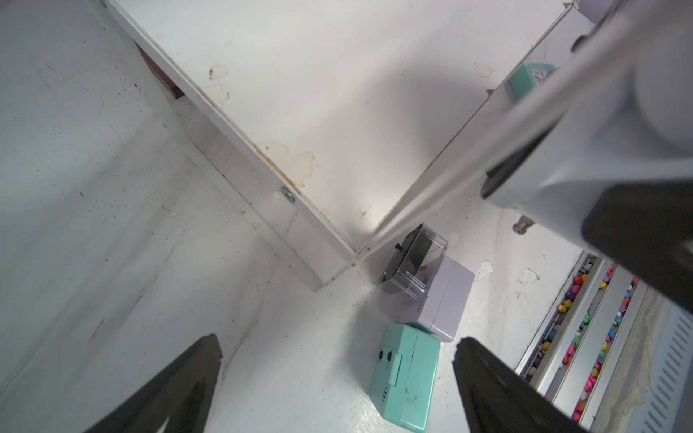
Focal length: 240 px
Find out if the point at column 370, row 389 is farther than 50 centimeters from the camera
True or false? false
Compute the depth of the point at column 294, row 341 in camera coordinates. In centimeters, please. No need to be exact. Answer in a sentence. Seen from the camera, the point at column 294, row 341 lies at a depth of 22 centimeters.
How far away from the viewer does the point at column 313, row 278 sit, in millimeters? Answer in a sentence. The depth of the point at column 313, row 278 is 244 millimeters.
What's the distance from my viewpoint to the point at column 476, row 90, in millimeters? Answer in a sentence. The point at column 476, row 90 appears at a camera distance of 133 millimeters.
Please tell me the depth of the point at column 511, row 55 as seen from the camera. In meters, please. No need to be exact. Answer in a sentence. From where the picture was taken, the point at column 511, row 55 is about 0.15 meters away.
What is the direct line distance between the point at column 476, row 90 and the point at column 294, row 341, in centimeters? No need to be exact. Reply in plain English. Straight-line distance, the point at column 476, row 90 to the point at column 294, row 341: 23 centimeters.
